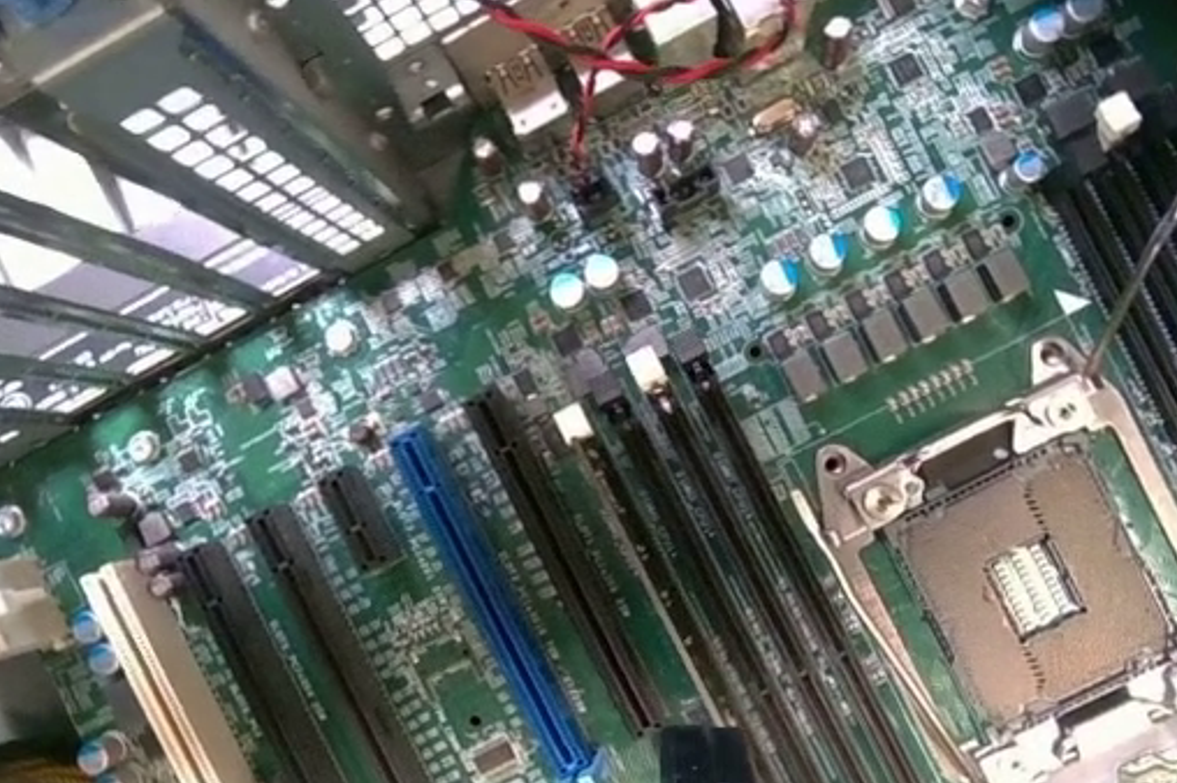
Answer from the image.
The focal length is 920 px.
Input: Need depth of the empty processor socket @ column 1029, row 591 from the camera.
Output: 21.4 cm.
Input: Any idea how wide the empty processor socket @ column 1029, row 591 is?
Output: 4.9 cm.
